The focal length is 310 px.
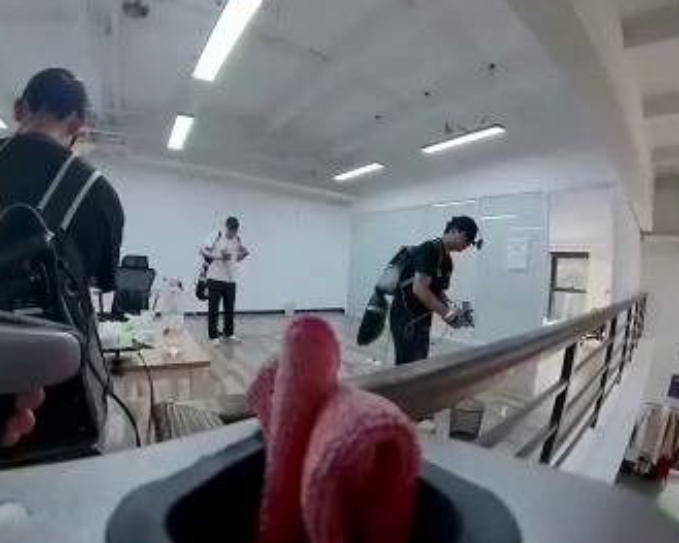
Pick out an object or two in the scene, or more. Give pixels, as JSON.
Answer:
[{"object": "cloth", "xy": [325, 494]}]

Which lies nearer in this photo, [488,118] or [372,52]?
[372,52]

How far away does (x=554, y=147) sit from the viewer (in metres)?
3.75

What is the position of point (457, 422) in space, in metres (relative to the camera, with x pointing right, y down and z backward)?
(0.785, 0.997, -1.901)

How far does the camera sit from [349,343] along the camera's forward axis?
449.7 cm

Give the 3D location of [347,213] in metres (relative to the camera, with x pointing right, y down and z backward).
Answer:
(0.182, -1.225, -6.517)

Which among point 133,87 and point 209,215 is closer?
point 133,87

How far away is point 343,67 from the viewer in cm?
345.1

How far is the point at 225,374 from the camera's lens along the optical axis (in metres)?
3.01

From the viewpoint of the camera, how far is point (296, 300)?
19.807ft

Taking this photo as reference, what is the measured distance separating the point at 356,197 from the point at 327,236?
1060 millimetres

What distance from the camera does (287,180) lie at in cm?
564.2

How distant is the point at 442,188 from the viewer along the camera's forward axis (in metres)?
5.12

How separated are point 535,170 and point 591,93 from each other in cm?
315.9

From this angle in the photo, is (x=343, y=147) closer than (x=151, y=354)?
No

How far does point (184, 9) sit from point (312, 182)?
3877 mm

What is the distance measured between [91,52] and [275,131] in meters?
3.27

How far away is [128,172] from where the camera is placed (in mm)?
4279
